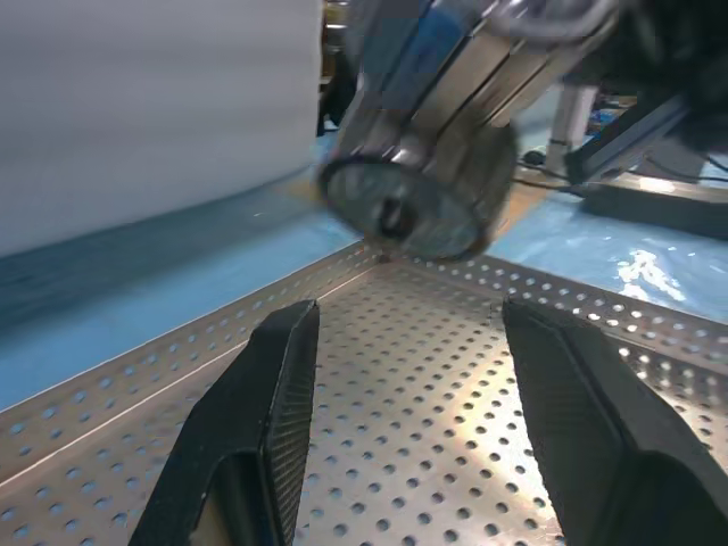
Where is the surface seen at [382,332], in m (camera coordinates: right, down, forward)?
(0.014, 0.047, 0.360)

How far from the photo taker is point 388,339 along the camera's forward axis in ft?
1.155

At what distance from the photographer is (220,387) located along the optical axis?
0.071m

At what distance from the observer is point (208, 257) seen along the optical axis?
0.467m

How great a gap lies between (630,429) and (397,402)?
235 mm

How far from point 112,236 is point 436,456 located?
0.444 m

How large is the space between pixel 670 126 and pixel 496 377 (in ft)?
0.757

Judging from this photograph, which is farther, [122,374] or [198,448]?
[122,374]

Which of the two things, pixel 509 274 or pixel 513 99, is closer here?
pixel 513 99

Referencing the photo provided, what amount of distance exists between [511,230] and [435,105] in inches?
21.06

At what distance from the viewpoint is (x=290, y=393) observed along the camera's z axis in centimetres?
7.2

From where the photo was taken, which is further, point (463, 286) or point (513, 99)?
point (463, 286)

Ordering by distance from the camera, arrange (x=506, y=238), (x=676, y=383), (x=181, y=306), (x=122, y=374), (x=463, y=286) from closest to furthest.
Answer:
1. (x=122, y=374)
2. (x=676, y=383)
3. (x=181, y=306)
4. (x=463, y=286)
5. (x=506, y=238)

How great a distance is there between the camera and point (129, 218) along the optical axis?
528mm

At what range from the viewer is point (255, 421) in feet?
0.208

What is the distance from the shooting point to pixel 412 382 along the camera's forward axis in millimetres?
305

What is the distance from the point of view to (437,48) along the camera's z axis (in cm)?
6.8

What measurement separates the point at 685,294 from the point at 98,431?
1.670ft

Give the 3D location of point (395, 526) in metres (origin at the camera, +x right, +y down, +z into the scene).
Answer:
(0.015, 0.121, 0.211)

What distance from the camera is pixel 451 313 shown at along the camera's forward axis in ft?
1.293

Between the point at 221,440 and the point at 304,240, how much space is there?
1.530ft

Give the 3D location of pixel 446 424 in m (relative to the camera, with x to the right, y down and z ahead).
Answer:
(0.050, 0.093, 0.273)

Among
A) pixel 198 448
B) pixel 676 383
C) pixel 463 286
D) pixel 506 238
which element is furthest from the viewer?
pixel 506 238
